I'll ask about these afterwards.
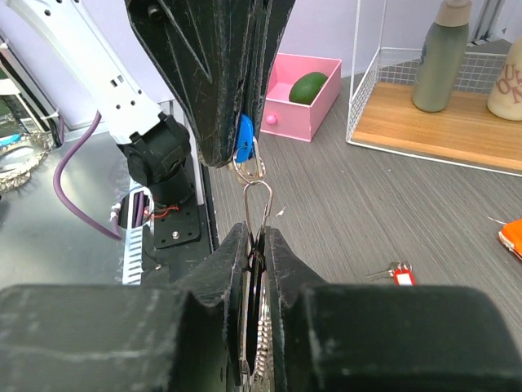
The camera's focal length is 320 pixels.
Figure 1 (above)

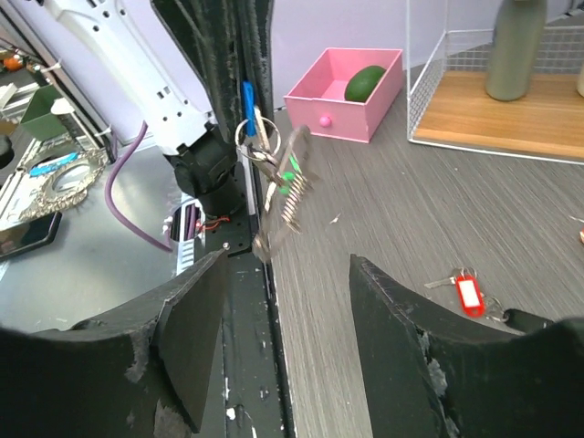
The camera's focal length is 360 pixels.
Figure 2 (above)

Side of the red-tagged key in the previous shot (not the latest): right.
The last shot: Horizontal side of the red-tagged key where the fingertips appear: left
